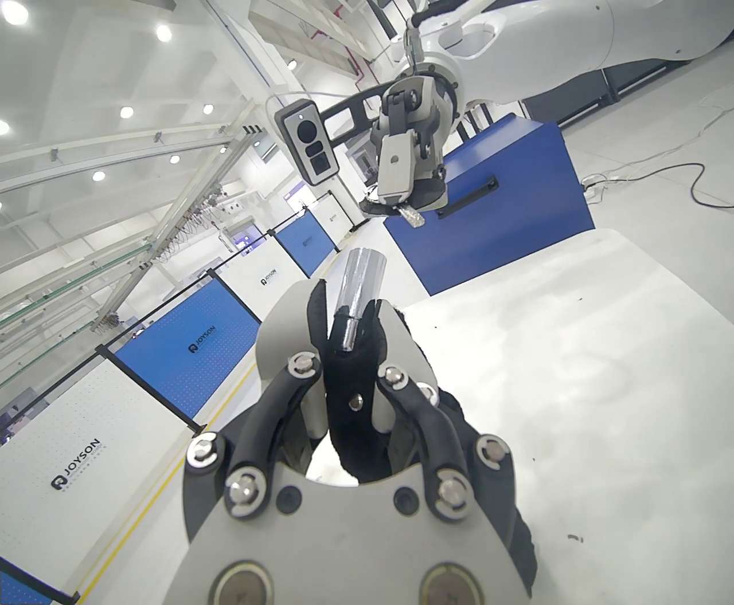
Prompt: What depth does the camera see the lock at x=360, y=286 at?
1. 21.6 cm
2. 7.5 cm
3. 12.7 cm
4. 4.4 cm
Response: 3. 12.7 cm

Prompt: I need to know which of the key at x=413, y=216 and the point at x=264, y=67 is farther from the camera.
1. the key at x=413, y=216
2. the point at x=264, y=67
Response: 2. the point at x=264, y=67

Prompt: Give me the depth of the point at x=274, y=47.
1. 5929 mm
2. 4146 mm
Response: 2. 4146 mm

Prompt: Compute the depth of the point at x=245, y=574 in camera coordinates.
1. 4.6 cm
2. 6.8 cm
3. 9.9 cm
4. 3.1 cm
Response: 1. 4.6 cm

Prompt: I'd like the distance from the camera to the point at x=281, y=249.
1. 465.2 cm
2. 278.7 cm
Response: 1. 465.2 cm

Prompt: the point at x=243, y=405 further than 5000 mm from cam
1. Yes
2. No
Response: 2. No

